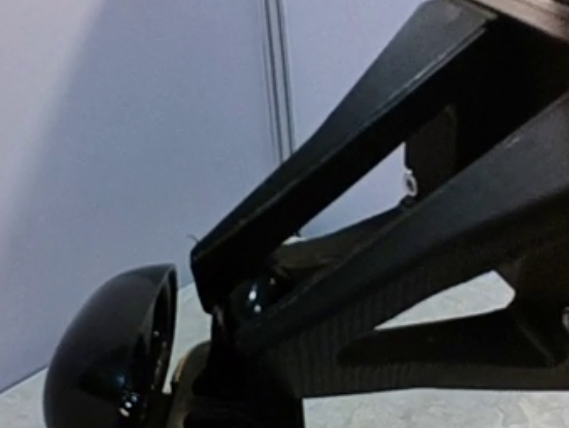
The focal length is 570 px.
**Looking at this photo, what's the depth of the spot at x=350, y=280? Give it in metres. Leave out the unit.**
0.086

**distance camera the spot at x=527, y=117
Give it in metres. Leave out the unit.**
0.113

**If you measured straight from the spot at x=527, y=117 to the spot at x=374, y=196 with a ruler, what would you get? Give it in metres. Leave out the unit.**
0.875

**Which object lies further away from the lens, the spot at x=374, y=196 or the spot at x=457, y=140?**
spot at x=374, y=196

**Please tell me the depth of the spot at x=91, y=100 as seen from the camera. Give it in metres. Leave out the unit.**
0.693

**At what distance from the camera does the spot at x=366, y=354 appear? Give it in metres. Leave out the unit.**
0.096

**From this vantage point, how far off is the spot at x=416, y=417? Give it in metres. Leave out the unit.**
0.535

